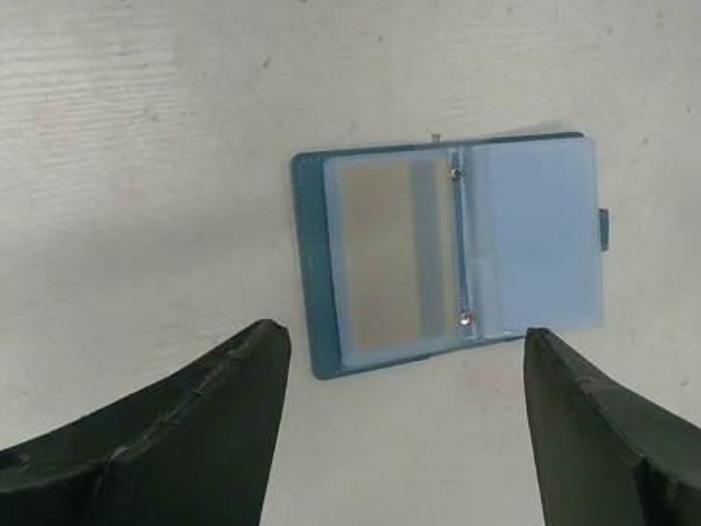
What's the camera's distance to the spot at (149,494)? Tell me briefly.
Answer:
The depth is 8.2 cm.
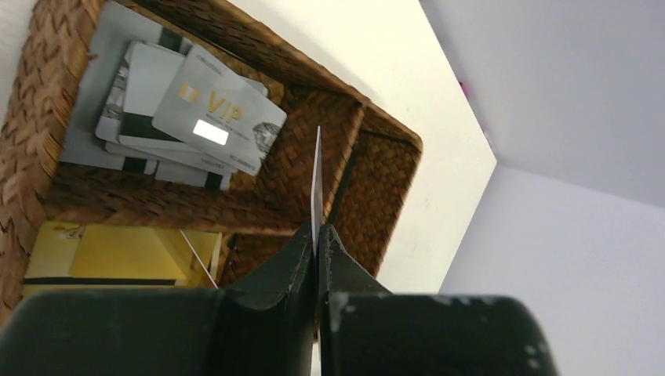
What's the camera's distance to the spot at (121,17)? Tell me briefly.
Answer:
The depth is 16.8 cm.
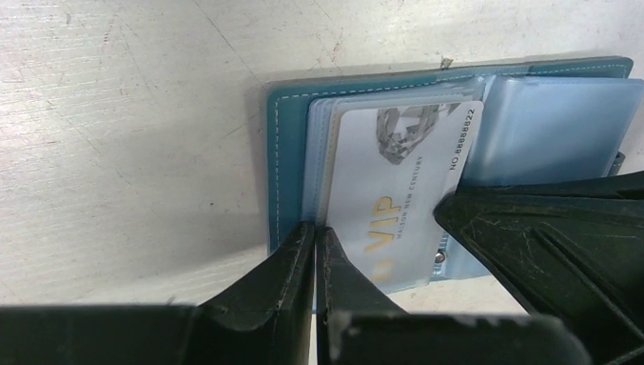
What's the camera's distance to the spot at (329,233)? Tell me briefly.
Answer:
The depth is 13.2 cm.
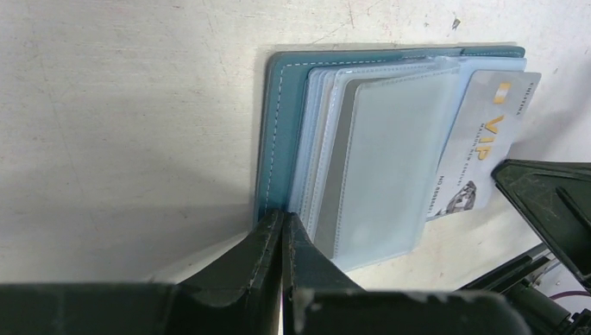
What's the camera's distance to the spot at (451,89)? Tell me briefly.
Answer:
The depth is 15.9 cm.
